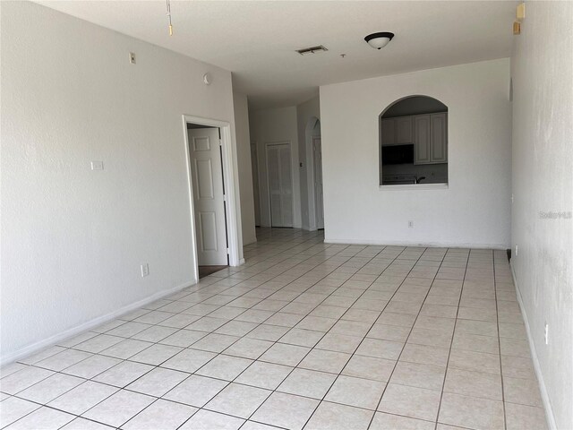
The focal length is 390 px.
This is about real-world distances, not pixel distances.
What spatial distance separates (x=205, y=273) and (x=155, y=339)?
2.15m

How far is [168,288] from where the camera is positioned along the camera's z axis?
4.40 meters

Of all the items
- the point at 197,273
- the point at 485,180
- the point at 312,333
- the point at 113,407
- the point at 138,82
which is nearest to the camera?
the point at 113,407

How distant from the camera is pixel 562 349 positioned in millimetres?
1624

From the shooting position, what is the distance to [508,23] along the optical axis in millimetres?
4051

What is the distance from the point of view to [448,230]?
606cm

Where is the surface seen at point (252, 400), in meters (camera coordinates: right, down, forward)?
(-0.20, 1.06, 2.23)

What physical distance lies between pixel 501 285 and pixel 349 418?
2860 mm

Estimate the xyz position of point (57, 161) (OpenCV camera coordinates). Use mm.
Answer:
(-1883, -438, 3211)

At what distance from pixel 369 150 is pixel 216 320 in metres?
4.04

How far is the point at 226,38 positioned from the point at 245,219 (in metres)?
3.79

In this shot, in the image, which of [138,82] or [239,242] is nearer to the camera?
[138,82]

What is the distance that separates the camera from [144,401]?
7.45ft

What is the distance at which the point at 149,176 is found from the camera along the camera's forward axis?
4.10 meters

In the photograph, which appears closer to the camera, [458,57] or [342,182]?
[458,57]

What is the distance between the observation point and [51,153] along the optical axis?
3164mm

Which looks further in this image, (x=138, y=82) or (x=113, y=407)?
(x=138, y=82)

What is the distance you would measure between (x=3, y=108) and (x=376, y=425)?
3215 mm

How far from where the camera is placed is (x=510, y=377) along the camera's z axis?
2.33m

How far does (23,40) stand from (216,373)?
2841mm

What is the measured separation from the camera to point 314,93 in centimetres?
723

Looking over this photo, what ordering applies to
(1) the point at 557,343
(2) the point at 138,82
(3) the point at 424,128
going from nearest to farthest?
(1) the point at 557,343 < (2) the point at 138,82 < (3) the point at 424,128

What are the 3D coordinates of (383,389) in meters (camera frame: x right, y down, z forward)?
(0.57, 1.02, 2.29)
